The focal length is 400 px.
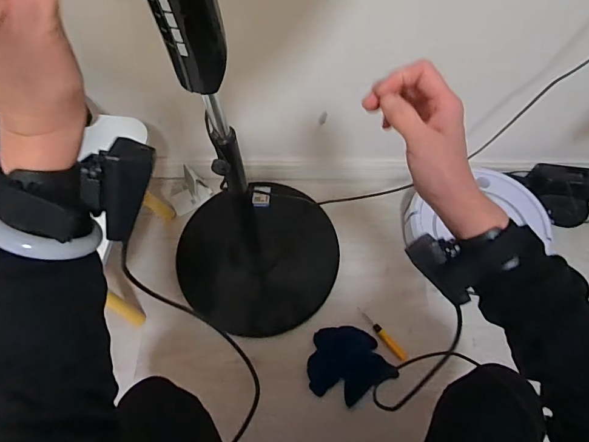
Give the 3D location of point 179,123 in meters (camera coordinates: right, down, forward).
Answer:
(-0.262, -0.221, 0.896)

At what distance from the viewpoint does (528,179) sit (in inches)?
36.99

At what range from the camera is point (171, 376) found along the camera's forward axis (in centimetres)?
82.4

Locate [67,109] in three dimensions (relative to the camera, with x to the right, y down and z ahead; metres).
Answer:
(-0.128, -0.063, 0.220)

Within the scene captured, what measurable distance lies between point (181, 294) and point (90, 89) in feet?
1.554

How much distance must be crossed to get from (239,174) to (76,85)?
0.402 metres

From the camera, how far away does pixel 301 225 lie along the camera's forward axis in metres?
0.944

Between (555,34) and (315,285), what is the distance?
64.7cm

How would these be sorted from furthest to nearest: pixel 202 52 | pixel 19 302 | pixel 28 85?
pixel 202 52
pixel 19 302
pixel 28 85

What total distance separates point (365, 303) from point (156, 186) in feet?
1.930

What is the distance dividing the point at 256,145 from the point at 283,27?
302mm

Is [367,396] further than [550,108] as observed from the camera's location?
No

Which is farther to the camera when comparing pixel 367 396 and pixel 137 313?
pixel 137 313

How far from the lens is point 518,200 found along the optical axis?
2.975 ft

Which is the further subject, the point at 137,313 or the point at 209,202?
the point at 209,202

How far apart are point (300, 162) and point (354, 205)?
16.7 centimetres

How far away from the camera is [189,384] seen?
811 millimetres

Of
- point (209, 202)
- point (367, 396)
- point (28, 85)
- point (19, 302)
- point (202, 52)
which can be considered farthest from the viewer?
point (209, 202)

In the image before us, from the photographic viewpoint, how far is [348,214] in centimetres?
97.2

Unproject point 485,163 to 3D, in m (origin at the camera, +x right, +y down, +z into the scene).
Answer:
(0.514, -0.156, 1.090)

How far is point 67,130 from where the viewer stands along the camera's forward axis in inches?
8.93

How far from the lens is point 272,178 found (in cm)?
100.5

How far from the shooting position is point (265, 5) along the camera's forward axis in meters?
0.645
